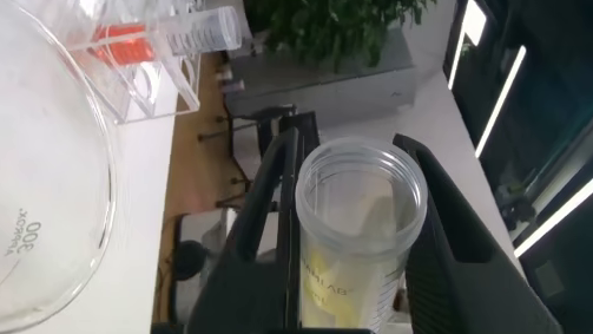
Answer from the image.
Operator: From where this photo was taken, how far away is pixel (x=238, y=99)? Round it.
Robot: The camera is 3.4 m from pixel (x=238, y=99).
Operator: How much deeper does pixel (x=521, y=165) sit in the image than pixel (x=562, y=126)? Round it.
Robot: It's 0.8 m deeper.
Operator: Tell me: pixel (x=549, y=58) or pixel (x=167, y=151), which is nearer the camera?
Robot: It's pixel (x=167, y=151).
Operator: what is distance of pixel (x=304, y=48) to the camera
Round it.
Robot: About 3.0 m from the camera.
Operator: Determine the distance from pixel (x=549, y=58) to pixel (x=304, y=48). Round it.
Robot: 2.6 m or so.
